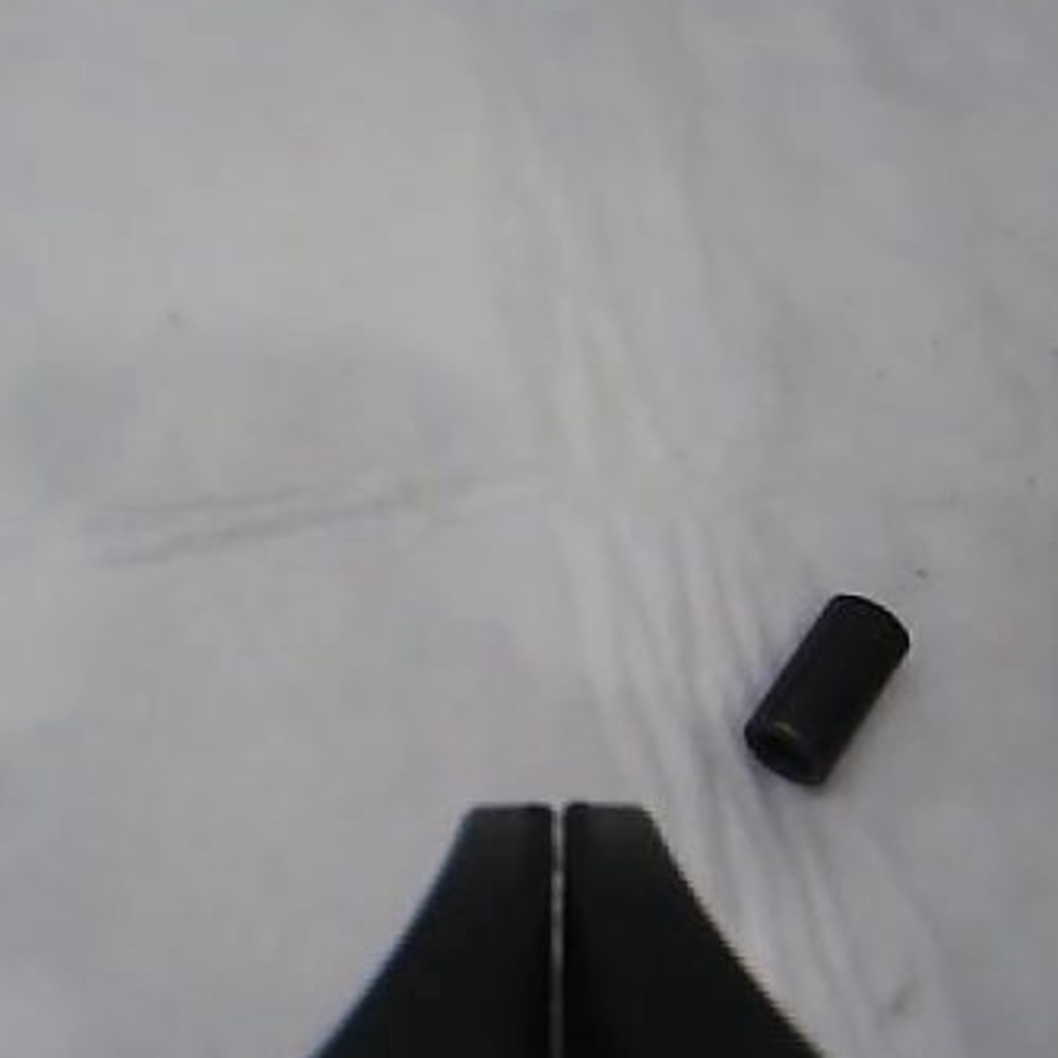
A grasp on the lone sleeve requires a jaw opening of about 1.7cm.
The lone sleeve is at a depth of 28.5cm.
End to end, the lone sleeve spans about 3.6cm.
